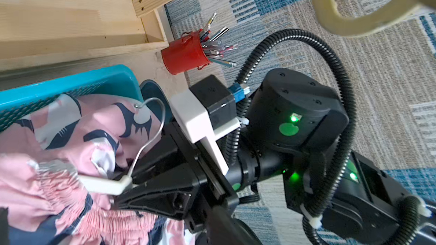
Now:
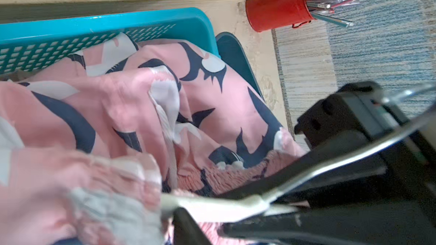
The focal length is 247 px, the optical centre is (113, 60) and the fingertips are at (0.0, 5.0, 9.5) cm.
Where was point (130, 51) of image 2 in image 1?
[72, 107]
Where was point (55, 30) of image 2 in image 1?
[3, 100]
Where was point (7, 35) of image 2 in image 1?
out of view
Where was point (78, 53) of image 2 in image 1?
[26, 117]
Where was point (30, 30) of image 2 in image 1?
out of view
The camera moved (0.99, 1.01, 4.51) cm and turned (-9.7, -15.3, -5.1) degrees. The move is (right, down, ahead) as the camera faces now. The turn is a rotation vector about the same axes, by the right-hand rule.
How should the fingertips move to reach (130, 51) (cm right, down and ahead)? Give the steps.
Match in image 1: (72, 107)
Lens distortion: small, but non-square pixels can throw off triangulation
Estimated depth ≈ 23.5 cm
Right of the camera = (x - centre x) × depth / focal length = (130 - 113) × 23.5 / 247 = 1.6 cm
Down from the camera = (y - centre y) × depth / focal length = (51 - 60) × 23.5 / 247 = -0.9 cm
Offset = (right, down, depth) - fingertips = (1.6, -0.9, 23.5) - (0.0, 5.0, 9.5) = (1.6, -5.9, 14.0) cm
Between the fingers? no
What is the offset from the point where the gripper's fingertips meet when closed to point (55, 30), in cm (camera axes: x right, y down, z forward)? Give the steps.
Match in image 1: (3, 100)
Lens distortion: small
Corrected for the turn = (3, 100) rotated by (9.7, 15.3, 5.1) degrees = (75, 50)
Shift in x = 75 - 55 = 20 px
Pixels from centre = 75 - 113 = -38 px
Depth = (focal length × move right - pixels from centre × move ahead) / shift = (247 × 0.99 - (-38) × 4.51) / 20 = (244.53 - (-171.38)) / 20 = 415.91 / 20 = 20.8 cm
Right of the camera ≈ -4.9 cm
Down from the camera ≈ -2.3 cm
Offset = (right, down, depth) - fingertips = (-4.9, -2.3, 20.8) - (0.0, 5.0, 9.5) = (-4.9, -7.3, 11.3) cm
Between the fingers? no
